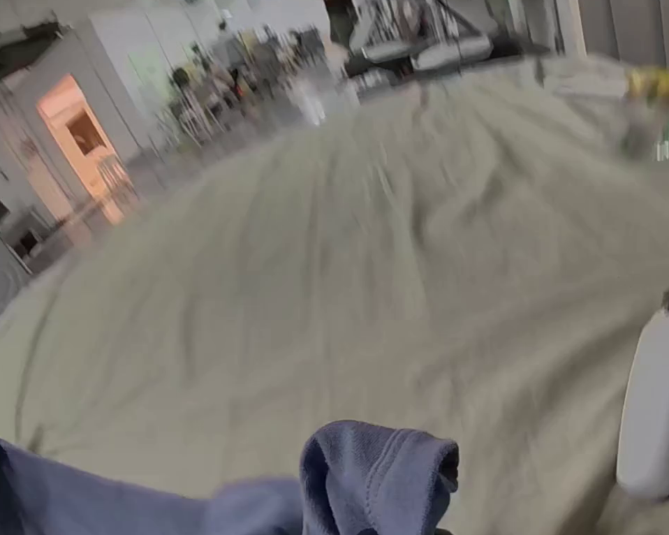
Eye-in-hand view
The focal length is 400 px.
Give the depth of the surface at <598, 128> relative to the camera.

~39.1 centimeters

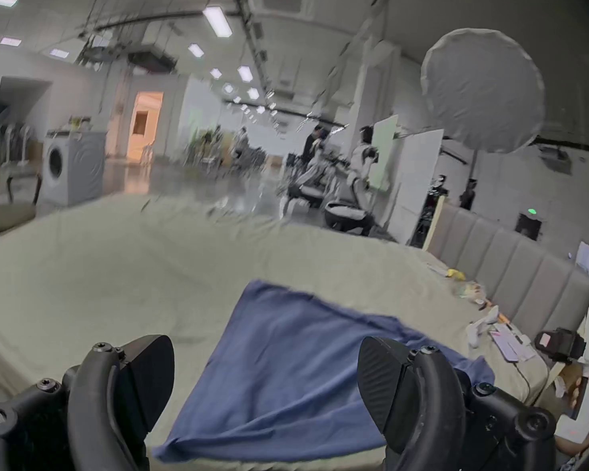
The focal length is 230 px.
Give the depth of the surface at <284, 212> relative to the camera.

~371.9 centimeters

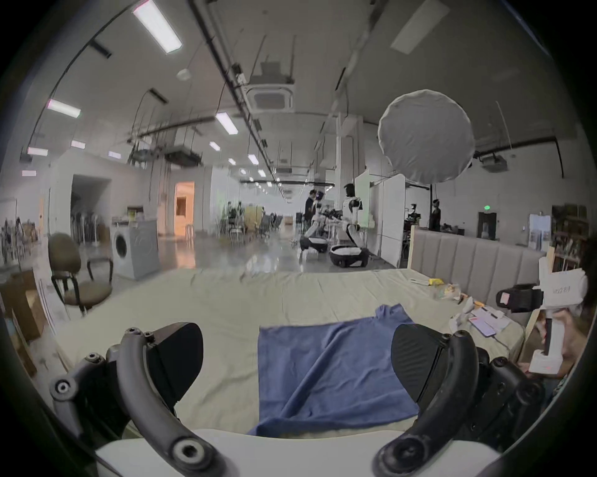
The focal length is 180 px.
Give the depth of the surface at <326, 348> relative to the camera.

~47.5 centimeters

